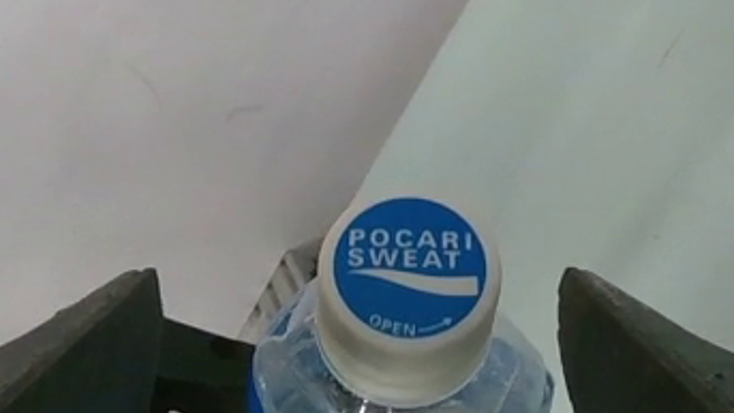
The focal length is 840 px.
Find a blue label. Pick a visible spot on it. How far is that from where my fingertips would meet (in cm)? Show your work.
Where the fingertips would meet: at (357, 286), depth ≈ 14.9 cm
Blue label: at (409, 262), depth ≈ 14.8 cm
Ahead = object depth - fingertip depth = 14.8 - 14.9 = -0.1 cm
Right of the fingertips ≈ 0.9 cm
Down from the fingertips ≈ -0.4 cm
Straight-line distance = √(ahead² + right² + down²) = √((-0.1)² + 0.9² + (-0.4)²) = 1.0 cm
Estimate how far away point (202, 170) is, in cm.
80.4
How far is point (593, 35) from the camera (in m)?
0.599
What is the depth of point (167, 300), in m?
0.859
